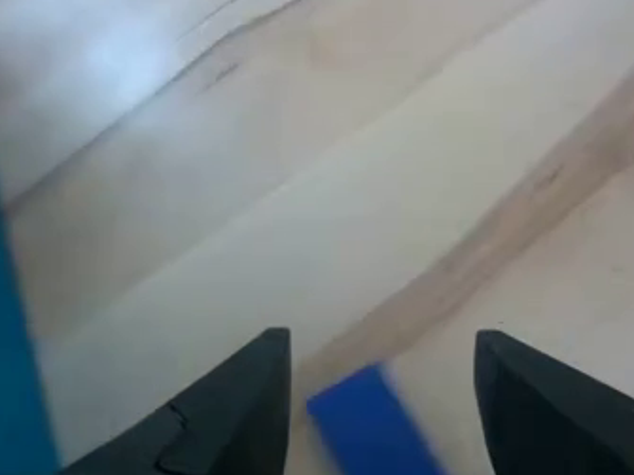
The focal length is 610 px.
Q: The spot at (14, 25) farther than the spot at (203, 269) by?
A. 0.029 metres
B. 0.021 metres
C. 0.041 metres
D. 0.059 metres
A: D
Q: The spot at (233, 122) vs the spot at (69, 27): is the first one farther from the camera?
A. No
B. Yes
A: A
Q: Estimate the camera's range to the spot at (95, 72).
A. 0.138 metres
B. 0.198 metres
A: B
